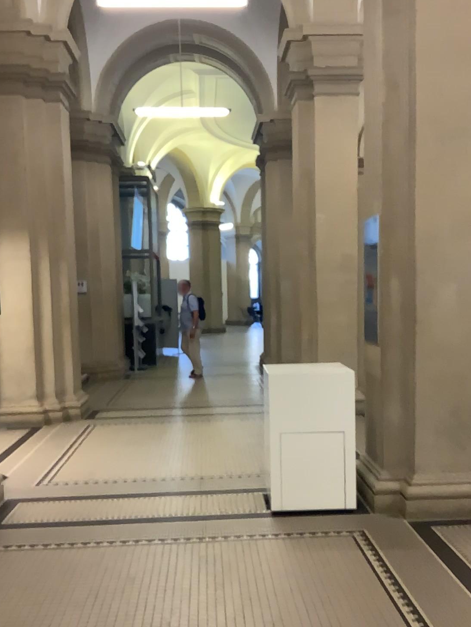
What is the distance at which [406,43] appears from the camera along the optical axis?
15.4ft

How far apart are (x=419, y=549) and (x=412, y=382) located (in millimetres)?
1179

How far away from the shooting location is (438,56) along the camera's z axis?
464cm

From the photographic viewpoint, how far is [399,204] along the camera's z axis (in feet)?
15.6

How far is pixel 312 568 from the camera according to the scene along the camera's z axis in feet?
12.4

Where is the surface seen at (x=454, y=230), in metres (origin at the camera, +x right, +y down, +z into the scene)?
(1.46, -0.55, 4.63)

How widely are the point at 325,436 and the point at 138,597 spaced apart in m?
1.76

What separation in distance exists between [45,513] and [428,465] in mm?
2672

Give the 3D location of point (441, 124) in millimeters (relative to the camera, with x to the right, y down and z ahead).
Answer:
(1362, -1249, 4608)

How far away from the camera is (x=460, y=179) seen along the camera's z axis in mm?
4622

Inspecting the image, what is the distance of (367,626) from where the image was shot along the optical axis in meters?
3.11

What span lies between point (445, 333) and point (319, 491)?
54.2 inches

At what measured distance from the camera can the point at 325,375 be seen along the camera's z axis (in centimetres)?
478

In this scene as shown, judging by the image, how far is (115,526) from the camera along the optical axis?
14.8 ft

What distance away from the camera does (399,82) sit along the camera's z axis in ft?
15.7

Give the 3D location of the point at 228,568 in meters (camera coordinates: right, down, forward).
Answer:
(-0.04, 1.43, 3.81)

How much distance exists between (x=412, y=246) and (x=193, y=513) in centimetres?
236
